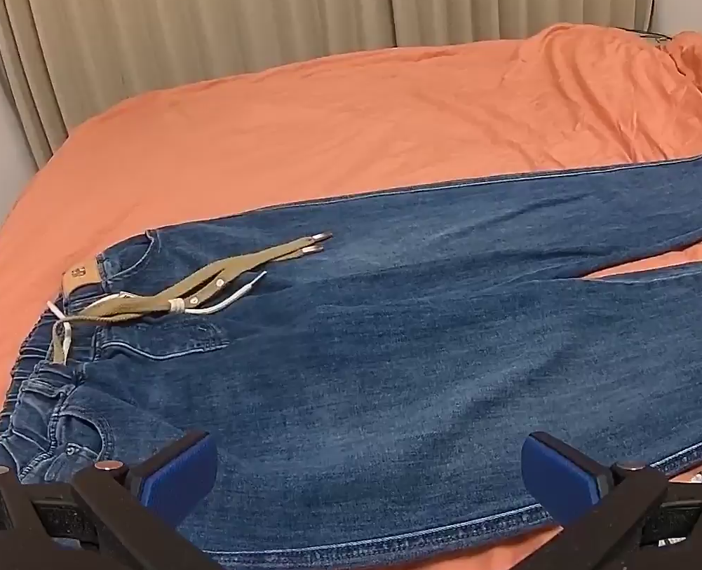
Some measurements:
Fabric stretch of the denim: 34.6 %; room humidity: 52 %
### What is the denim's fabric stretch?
34.6 %

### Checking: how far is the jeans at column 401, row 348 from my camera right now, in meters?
0.426 m.

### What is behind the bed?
Beige curtains

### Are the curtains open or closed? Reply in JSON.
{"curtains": "closed"}

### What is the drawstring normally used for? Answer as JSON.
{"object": "drawstring", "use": "tightening the waist"}

